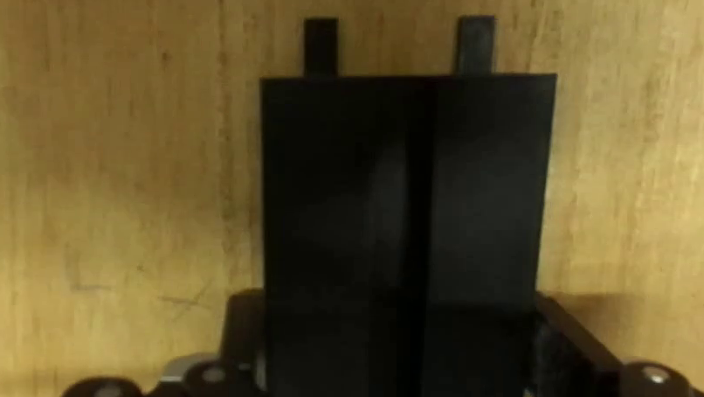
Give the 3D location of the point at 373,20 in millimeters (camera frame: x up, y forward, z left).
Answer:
(41, 152, -4)

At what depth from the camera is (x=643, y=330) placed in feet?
0.586

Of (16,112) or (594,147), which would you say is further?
(594,147)

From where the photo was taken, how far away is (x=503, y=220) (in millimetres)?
155

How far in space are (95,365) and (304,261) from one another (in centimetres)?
6.4

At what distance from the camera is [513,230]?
0.513ft

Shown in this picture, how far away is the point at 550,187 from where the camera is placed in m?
0.167

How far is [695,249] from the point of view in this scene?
0.175 m

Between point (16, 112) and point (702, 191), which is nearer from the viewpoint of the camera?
point (16, 112)

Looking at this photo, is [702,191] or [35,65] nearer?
[35,65]

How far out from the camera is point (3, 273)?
152 mm

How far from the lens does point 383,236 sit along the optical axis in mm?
156

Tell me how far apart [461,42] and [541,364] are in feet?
0.253

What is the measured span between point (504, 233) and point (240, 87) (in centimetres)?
7.1

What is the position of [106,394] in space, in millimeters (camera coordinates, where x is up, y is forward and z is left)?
(-34, 104, 42)

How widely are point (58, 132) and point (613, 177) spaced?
13.6 cm

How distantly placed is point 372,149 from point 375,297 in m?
0.036

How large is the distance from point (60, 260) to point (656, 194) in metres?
0.150

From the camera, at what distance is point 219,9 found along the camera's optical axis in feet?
0.480

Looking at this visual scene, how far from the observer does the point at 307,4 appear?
5.86 inches

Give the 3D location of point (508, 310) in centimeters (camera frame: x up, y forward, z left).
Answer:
(-2.7, 15.9, -3.7)
